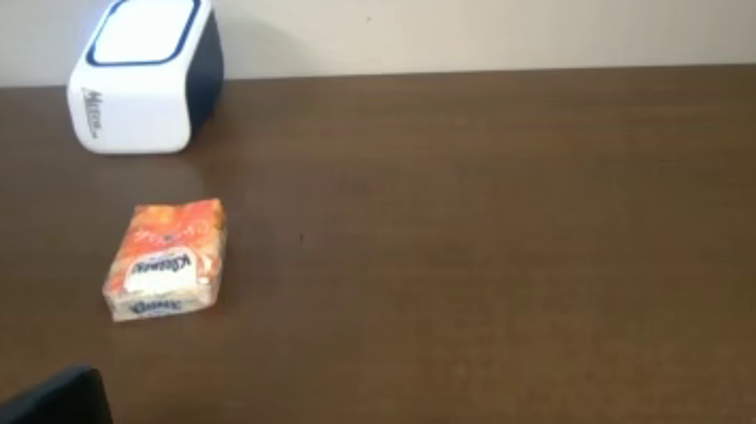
Question: How broad is the packet (cm)?
Answer: 5.6

Question: Estimate depth: the packet. Report lengths in cm.
Answer: 36.3

